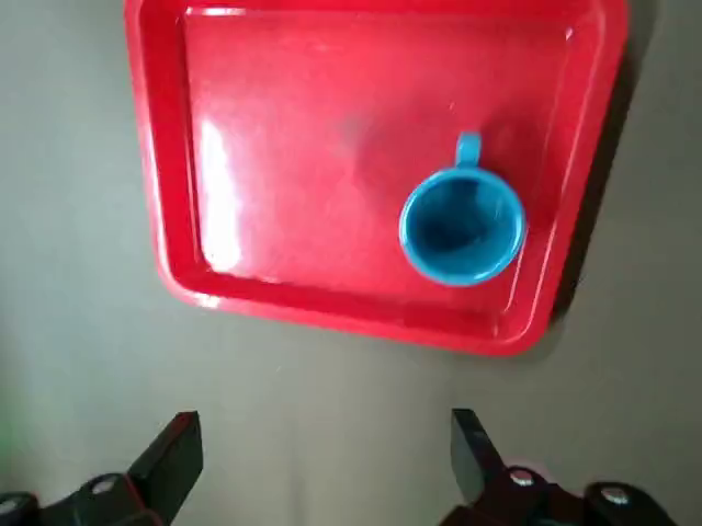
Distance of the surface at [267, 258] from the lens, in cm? Around 38.4 cm
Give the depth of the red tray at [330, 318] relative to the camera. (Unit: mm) Around 363 mm
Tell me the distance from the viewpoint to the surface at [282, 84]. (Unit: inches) Around 12.8 in
